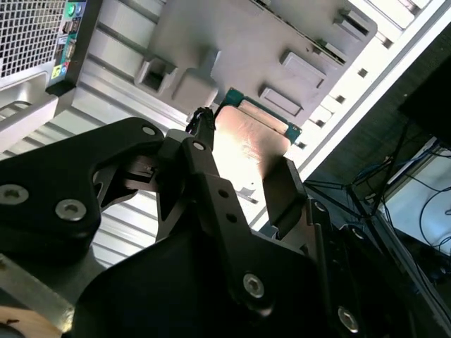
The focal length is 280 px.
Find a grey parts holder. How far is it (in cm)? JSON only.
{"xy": [282, 63], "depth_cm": 32.0}
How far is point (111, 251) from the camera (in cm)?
52.1
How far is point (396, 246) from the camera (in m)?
1.089
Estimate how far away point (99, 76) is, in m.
0.351
